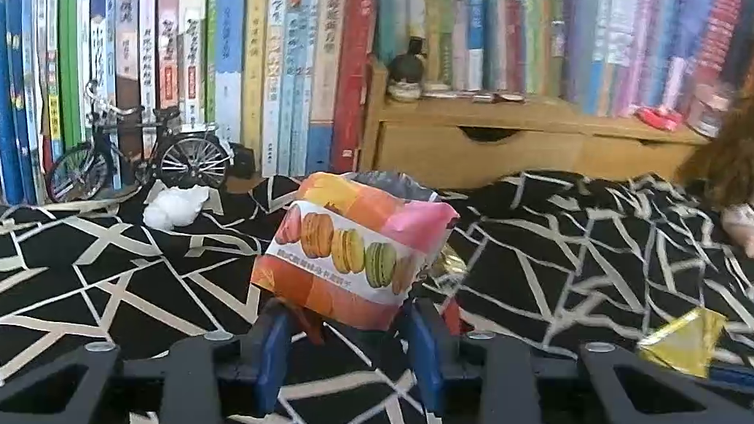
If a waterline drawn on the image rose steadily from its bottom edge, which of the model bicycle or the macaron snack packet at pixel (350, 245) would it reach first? The macaron snack packet
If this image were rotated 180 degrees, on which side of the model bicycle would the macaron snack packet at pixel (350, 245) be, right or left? Left
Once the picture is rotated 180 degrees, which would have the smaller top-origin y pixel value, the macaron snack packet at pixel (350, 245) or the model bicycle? The macaron snack packet
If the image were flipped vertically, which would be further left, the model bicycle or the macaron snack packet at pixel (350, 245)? The model bicycle
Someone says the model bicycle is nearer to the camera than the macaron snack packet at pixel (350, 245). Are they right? No
